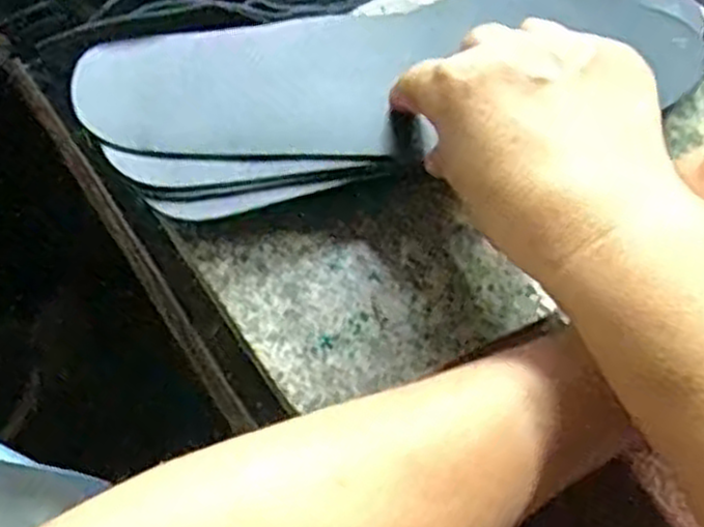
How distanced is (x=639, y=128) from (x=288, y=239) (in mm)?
163

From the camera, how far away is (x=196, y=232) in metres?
0.37

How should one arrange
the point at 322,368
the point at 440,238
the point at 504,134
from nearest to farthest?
the point at 504,134 → the point at 322,368 → the point at 440,238

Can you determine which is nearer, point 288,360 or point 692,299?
point 692,299

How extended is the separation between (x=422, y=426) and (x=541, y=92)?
116mm

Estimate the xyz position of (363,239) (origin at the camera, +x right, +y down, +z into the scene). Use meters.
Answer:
(0.005, -0.011, 0.373)

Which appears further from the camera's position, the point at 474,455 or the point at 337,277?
the point at 337,277

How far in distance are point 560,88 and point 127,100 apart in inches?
7.70

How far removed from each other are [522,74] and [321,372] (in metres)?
0.14

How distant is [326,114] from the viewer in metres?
0.37

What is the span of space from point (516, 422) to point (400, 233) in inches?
5.52

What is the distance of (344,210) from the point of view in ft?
1.23

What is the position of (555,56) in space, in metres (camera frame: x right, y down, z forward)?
(0.068, -0.070, 0.279)

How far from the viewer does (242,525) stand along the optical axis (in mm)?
223

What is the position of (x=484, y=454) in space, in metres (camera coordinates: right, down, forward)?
(0.039, 0.057, 0.246)

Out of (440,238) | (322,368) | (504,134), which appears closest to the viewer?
(504,134)

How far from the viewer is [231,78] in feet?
1.25

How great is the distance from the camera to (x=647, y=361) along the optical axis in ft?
0.76

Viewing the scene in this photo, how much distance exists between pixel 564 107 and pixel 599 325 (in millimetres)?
75

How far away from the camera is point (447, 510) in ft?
0.79

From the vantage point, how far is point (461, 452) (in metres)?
0.25

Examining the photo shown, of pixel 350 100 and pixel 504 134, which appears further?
pixel 350 100

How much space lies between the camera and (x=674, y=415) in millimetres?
226
